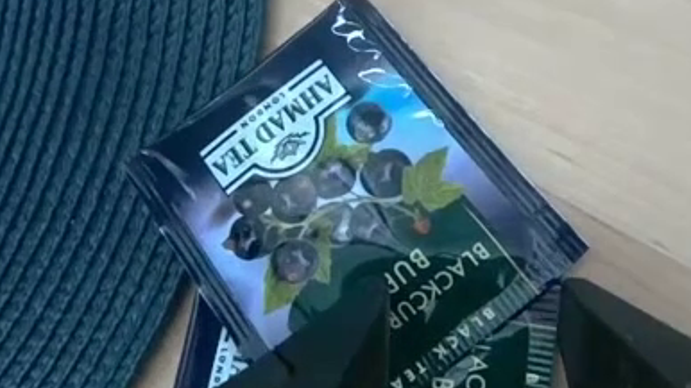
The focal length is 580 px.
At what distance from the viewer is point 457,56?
0.119 m

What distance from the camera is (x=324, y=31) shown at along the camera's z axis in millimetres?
128

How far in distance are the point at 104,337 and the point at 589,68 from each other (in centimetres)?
12.0

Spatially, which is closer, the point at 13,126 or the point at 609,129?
the point at 609,129

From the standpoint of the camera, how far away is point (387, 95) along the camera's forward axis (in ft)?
0.394

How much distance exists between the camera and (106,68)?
153 millimetres

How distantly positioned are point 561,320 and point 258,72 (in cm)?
8.2

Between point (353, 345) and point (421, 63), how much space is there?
69 millimetres

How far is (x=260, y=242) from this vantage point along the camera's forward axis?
0.399 ft

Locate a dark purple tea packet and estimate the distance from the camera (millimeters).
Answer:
(339, 188), 119 millimeters

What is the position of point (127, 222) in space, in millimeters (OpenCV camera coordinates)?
(-50, 7, 142)

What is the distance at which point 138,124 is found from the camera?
0.478ft

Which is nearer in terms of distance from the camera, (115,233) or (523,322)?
(523,322)

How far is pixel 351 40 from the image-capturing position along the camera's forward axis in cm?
12.6

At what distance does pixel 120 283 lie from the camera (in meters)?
0.140

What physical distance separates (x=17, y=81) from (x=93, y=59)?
2.4cm

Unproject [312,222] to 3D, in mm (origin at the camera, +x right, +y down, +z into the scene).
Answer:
(-6, 6, 119)

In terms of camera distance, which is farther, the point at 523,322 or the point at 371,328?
the point at 523,322
